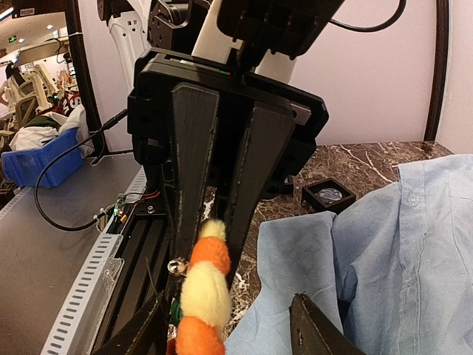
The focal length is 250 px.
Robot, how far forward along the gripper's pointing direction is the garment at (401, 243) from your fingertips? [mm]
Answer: 82
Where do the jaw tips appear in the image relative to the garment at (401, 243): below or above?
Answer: below
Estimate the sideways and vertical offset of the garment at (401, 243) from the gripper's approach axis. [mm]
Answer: right: 154, down: 46
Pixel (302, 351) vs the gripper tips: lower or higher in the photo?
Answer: lower
